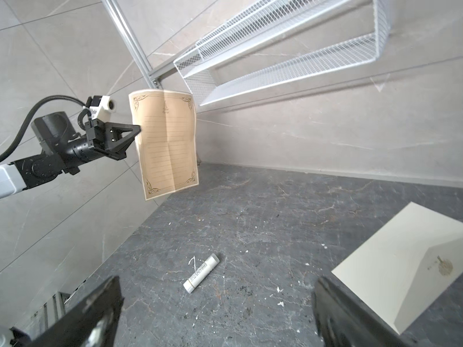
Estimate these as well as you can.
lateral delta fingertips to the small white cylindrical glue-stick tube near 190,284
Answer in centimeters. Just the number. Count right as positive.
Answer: -5.9
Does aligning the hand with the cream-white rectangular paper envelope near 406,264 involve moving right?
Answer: yes
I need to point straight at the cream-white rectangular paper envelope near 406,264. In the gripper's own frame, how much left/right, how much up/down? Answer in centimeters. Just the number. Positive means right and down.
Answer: (32.0, 18.6)
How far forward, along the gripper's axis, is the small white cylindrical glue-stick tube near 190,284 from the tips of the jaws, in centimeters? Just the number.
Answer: 23.3
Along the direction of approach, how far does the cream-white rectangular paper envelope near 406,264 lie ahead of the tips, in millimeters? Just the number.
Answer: 162
